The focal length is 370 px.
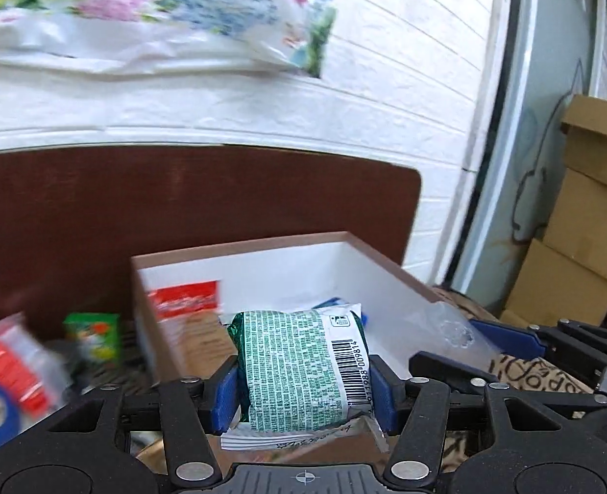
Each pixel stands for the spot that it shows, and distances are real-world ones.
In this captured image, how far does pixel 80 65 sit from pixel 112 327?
0.902 feet

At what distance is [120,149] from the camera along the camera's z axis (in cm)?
32.6

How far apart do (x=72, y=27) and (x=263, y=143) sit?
277 mm

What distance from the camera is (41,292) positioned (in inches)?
12.61

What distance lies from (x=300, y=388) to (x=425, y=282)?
78.2 cm

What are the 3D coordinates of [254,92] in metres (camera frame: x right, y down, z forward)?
(-0.059, -0.189, 0.419)

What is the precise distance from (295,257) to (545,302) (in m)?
1.04

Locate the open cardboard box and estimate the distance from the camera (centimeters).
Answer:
(267, 249), 46.1 centimeters

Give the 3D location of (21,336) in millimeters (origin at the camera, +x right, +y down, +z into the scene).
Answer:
(-279, 81, 274)

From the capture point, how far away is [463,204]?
77.7 centimetres

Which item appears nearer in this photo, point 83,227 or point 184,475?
point 184,475

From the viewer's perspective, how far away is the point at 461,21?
57.5cm

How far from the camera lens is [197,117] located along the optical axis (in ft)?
1.28

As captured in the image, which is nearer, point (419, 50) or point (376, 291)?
point (376, 291)

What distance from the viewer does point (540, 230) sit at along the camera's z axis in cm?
119.7

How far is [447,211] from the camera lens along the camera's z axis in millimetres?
781

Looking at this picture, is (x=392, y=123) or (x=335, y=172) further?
(x=392, y=123)

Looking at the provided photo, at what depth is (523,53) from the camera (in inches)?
26.76
